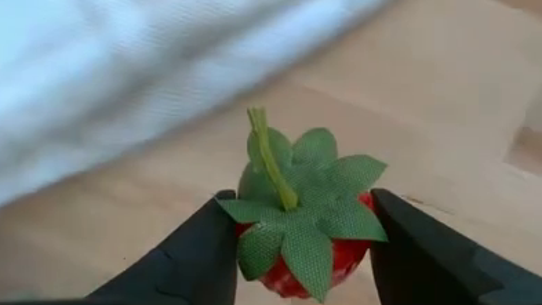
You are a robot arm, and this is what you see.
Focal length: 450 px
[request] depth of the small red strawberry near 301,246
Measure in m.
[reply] Its depth is about 0.088 meters.
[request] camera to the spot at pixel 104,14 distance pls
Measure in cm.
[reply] The depth is 11.0 centimeters.
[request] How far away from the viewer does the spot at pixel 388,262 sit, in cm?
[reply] I'd estimate 8.9 centimeters.
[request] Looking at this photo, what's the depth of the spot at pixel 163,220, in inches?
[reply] That's 6.2 inches.
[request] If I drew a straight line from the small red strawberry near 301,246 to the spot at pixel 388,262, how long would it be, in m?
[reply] It's about 0.018 meters.
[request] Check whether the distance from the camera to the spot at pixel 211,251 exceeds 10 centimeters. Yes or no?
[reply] No
